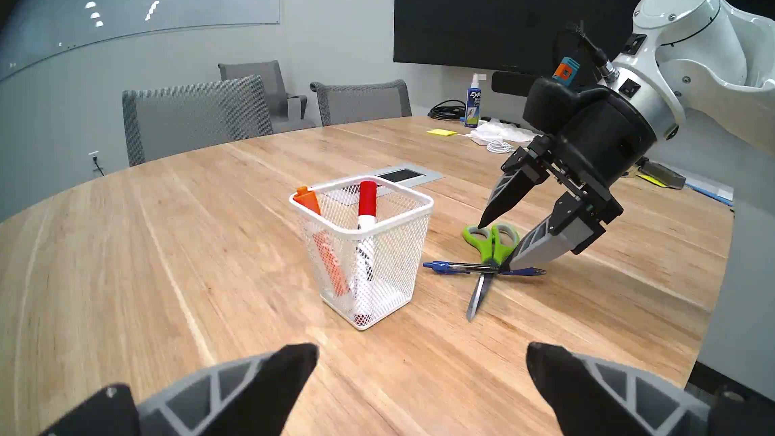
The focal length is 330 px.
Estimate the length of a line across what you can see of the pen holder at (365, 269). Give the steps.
True size ≈ 13.5 cm
Opposite edges: (353, 177), (396, 309)
Size in the image = sqrt((396 - 353)^2 + (309 - 177)^2) = 139 px
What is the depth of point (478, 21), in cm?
111.6
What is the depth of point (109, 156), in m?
1.78
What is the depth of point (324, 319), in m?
0.31
